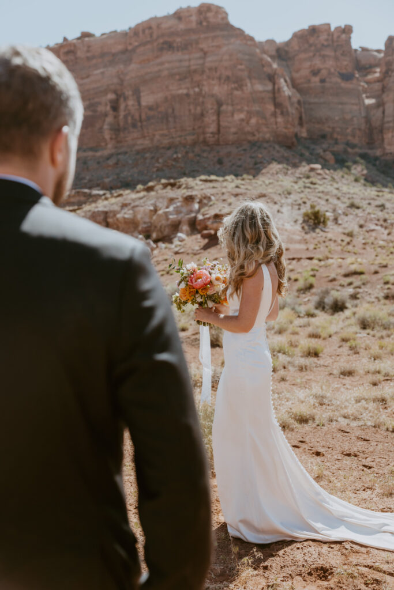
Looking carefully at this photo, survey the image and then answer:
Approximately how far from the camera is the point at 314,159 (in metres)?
48.2

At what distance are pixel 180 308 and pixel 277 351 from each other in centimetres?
658

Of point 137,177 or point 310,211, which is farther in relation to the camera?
point 137,177

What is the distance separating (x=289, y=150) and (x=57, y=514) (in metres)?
50.2

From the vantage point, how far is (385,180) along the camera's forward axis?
164 feet

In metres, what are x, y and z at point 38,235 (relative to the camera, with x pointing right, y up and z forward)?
(-0.36, 0.13, 1.02)

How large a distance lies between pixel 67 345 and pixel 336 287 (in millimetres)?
16605

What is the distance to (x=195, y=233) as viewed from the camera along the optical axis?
96.1 feet

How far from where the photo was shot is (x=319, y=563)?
3.40m

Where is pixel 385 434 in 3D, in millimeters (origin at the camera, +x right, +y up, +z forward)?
(2570, -1912, 6180)

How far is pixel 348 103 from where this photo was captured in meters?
56.9

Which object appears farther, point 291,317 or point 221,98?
point 221,98

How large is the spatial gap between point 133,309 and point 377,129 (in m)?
63.9

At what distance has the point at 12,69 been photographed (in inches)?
40.7

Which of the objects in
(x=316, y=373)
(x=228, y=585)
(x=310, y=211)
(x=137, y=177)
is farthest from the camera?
(x=137, y=177)

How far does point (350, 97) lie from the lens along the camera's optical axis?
57.6m

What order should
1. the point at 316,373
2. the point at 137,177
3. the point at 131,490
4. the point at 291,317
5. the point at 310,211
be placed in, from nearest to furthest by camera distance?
1. the point at 131,490
2. the point at 316,373
3. the point at 291,317
4. the point at 310,211
5. the point at 137,177

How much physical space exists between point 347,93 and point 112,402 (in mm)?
65400

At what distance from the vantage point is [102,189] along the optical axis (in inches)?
1780

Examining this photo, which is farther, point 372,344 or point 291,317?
point 291,317

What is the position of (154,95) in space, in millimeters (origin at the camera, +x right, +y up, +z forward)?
(-4839, 22657, 51250)

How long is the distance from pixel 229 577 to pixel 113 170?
48.5 m

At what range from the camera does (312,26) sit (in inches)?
2345
